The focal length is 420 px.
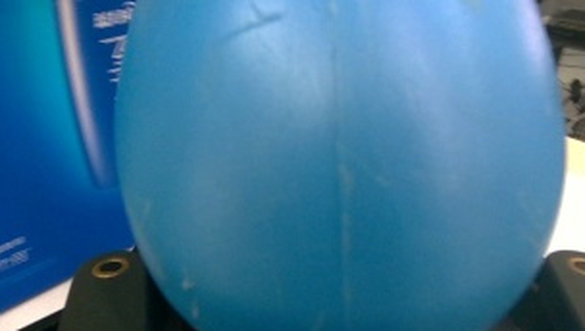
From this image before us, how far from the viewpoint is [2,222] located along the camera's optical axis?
191 mm

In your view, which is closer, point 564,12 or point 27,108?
point 27,108

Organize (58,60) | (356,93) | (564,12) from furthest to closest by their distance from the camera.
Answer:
(564,12)
(58,60)
(356,93)

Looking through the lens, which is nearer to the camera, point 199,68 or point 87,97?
point 199,68

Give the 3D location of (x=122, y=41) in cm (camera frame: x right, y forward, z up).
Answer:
(-7.9, 19.2, 5.8)

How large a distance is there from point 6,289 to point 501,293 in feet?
0.752

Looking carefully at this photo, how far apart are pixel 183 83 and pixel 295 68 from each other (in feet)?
0.050

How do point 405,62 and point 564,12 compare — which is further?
point 564,12

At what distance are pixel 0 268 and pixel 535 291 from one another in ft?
0.735

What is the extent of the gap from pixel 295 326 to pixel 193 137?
0.030m

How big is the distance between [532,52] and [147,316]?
0.222 ft

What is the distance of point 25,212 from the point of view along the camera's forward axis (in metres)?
0.196

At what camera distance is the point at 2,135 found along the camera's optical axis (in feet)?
0.579

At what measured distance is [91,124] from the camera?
200mm

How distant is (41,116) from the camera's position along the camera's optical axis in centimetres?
18.4

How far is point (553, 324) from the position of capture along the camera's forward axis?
0.227 feet

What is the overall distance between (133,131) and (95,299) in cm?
2.9

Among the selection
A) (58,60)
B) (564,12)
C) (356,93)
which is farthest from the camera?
(564,12)

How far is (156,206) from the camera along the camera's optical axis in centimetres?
6.0

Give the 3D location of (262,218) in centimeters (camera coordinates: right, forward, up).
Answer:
(-0.4, 5.5, -0.7)

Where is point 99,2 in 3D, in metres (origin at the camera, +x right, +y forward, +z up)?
(-0.084, 0.178, 0.070)

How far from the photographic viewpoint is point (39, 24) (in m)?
0.168

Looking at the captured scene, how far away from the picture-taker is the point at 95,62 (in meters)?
0.188
